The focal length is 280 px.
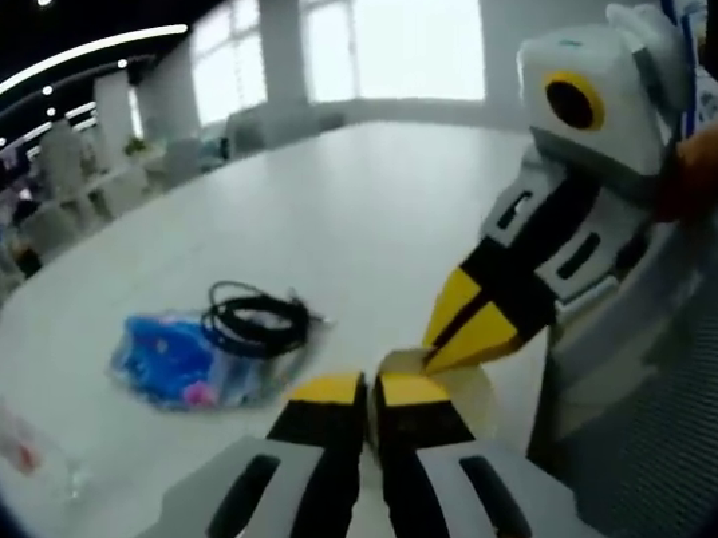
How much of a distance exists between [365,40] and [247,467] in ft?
9.25

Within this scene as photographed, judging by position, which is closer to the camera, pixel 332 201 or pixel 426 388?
pixel 426 388

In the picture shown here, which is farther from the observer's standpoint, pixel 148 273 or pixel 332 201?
pixel 332 201

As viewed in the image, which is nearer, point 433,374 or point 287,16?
point 433,374

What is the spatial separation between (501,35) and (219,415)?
252.3cm

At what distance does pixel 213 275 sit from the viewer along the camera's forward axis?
402 mm

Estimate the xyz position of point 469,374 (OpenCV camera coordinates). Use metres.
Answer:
(0.056, 0.054, 0.130)

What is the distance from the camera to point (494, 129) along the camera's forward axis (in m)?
1.86

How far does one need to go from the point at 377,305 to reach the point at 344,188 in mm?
425

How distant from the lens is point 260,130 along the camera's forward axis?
1.31m

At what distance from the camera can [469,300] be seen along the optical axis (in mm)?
129

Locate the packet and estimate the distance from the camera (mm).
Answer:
[173, 362], 228 mm

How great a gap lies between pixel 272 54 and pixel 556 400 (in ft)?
11.82

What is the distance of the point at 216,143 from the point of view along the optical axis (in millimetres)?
2340

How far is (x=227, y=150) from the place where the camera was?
6.971 feet

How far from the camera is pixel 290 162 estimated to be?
96.3 centimetres

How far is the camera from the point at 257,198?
670 millimetres

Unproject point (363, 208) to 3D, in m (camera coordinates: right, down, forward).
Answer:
(0.009, -0.121, 0.556)
